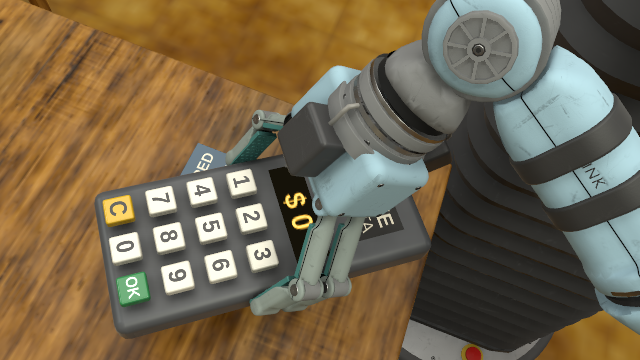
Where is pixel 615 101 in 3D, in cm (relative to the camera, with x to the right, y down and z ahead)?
(14.9, -4.0, 29.1)

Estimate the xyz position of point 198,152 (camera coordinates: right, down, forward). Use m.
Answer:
(-0.121, -0.027, 0.575)

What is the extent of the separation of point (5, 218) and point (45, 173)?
0.053 m

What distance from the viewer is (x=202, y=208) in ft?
1.418

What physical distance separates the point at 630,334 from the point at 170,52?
1.505 meters

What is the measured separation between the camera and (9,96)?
22.66 inches

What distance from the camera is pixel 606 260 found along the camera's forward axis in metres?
0.309

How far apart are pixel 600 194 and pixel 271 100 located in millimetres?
389

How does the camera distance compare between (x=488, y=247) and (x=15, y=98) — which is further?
(x=488, y=247)

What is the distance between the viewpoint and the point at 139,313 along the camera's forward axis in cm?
39.1

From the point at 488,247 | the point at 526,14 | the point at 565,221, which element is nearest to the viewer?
the point at 526,14

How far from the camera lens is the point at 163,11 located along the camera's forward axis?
1791 millimetres

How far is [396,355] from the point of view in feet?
1.684

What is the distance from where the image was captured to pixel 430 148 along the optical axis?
0.332 m

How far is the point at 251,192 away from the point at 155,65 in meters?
0.258

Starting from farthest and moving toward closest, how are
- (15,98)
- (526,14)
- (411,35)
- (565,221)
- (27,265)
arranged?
(411,35)
(15,98)
(27,265)
(565,221)
(526,14)

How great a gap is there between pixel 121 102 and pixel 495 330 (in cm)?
84.3

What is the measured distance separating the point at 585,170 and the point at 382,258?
179 mm

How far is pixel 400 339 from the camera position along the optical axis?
520mm

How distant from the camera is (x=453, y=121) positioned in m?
0.309

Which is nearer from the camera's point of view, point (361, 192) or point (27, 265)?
point (361, 192)

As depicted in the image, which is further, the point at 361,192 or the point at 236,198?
the point at 236,198

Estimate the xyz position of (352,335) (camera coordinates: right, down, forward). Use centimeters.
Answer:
(2.9, 13.9, 51.6)
